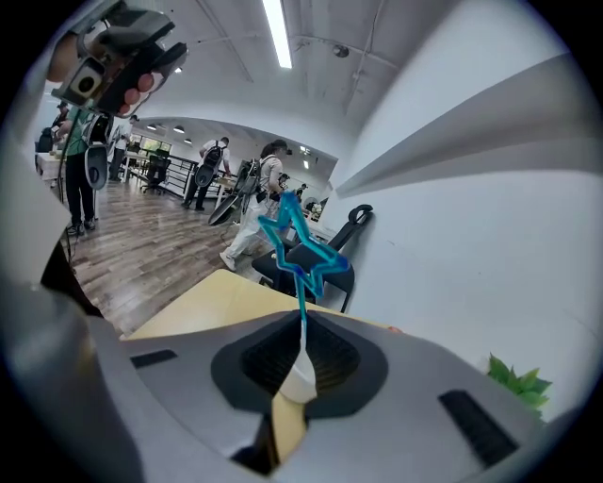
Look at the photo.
<question>How far into the scene is the spot at x=190, y=196, counting from the camera, in meters? Digits only.</question>
<answer>2.82</answer>
<question>Verify: the spot at x=427, y=324 has smaller depth from the camera than the spot at x=432, y=258. True or false?</question>
<answer>True.</answer>
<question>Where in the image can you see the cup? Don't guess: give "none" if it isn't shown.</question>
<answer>none</answer>
